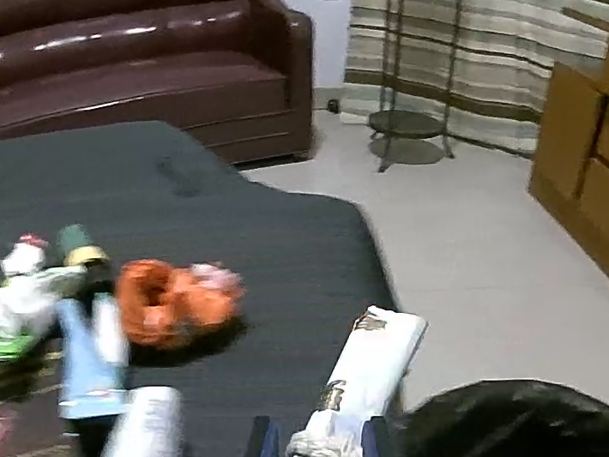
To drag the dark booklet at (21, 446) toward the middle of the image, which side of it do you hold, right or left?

right

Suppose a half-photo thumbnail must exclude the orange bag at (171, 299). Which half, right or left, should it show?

right

